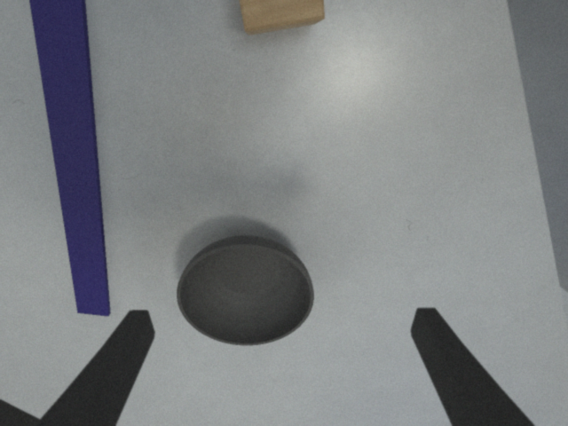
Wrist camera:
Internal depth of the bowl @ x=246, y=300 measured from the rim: 1.2 inches
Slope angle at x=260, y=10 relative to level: 0°
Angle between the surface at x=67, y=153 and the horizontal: 0°
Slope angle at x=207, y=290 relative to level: 42°
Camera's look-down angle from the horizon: 61°
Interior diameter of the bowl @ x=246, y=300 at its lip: 3.5 inches
